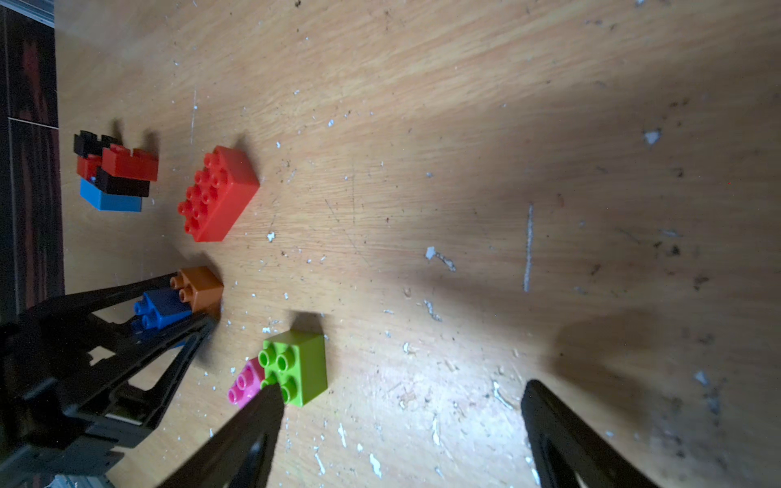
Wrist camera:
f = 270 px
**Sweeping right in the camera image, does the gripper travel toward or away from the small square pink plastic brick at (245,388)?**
Away from.

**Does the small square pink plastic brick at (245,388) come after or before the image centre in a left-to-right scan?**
Before.

